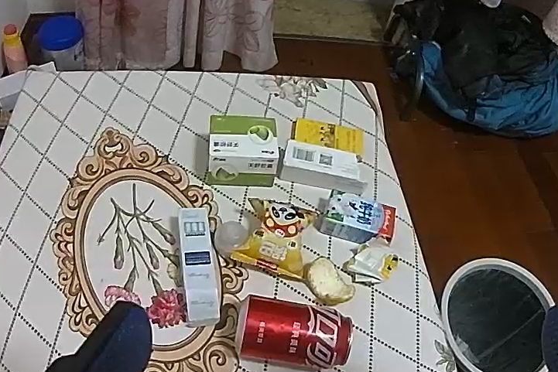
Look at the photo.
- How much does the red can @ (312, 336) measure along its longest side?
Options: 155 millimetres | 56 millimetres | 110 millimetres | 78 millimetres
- 110 millimetres
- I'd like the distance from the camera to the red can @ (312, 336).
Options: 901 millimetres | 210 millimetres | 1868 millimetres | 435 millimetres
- 435 millimetres
